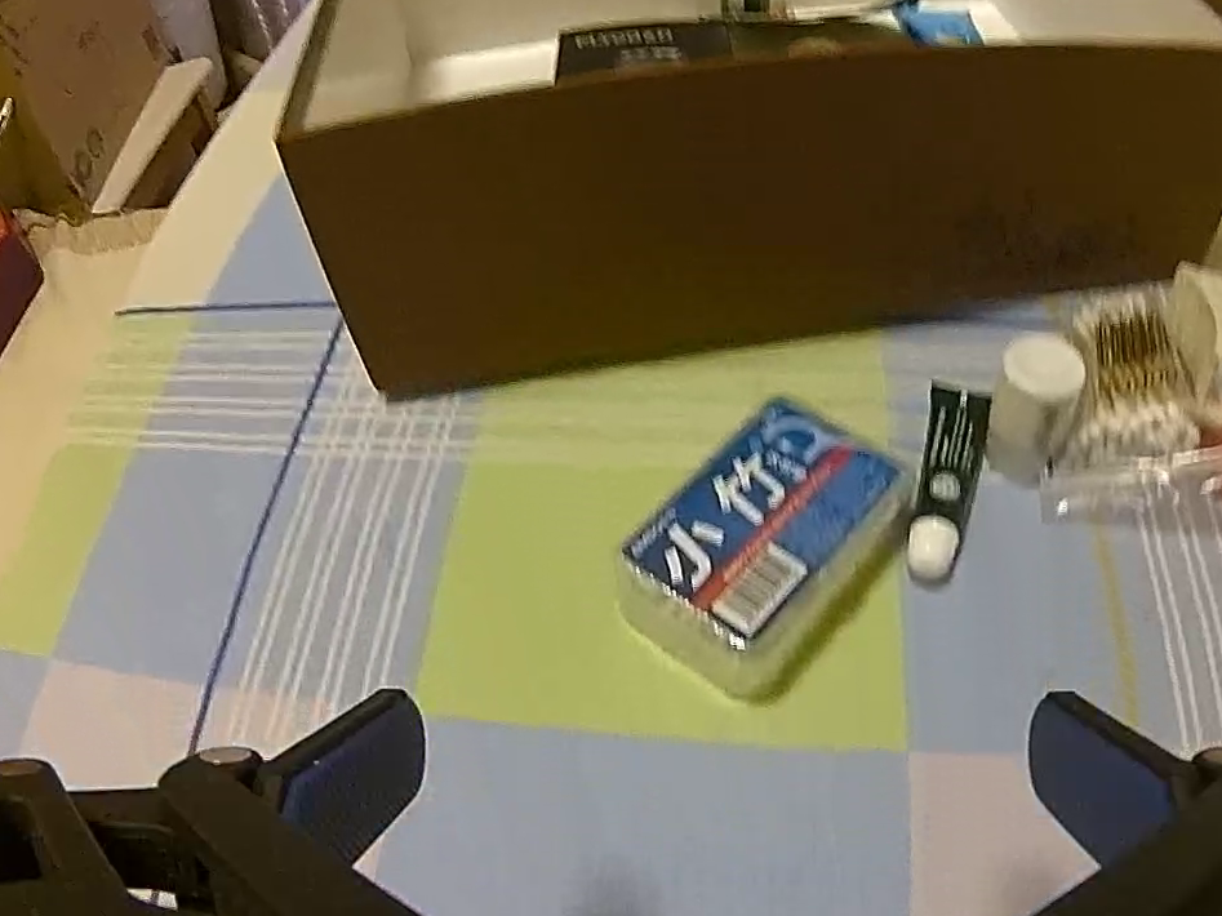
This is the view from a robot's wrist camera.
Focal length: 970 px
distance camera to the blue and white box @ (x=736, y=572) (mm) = 264
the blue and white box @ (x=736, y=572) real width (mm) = 56
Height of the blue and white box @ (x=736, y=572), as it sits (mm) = 29
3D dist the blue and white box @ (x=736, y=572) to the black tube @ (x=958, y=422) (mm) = 106
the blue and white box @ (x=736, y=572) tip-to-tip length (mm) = 85
